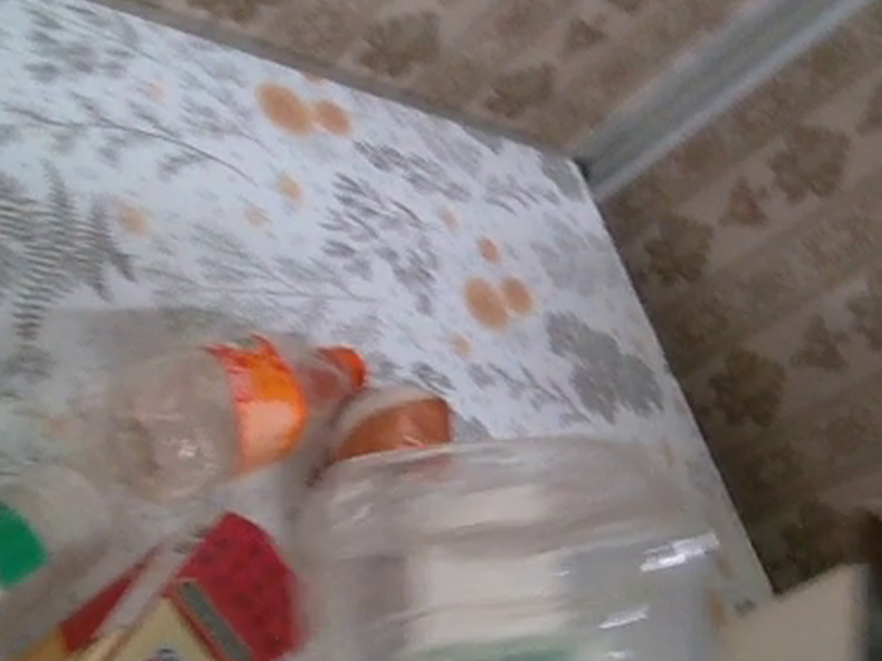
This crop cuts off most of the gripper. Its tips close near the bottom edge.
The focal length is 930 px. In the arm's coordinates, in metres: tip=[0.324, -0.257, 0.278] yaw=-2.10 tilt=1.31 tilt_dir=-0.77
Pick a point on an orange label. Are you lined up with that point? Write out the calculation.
Orange label: at (267, 388)
Spot straight below the gripper: below the picture
Error right in the picture ≈ 0.080 m
Error up in the picture ≈ 0.202 m
Picture right, in the arm's axes = (cos(yaw), sin(yaw)) = (cos(-2.10), sin(-2.10)) = (-0.505, -0.863)
Picture up, in the arm's axes = (-sin(yaw), cos(yaw)) = (0.863, -0.505)
Move = error right × picture right + error up × picture up = 0.080 × (-0.505, -0.863) + 0.202 × (0.863, -0.505) = (0.134, -0.171) m
Goal = tip + move = (0.324, -0.257) + (0.134, -0.171) = (0.458, -0.428) m
Distance to move = √(0.134² + (-0.171)²) = 0.217 m
Lined up (within 0.02 m)? 0.217 ≥ 0.02, so no
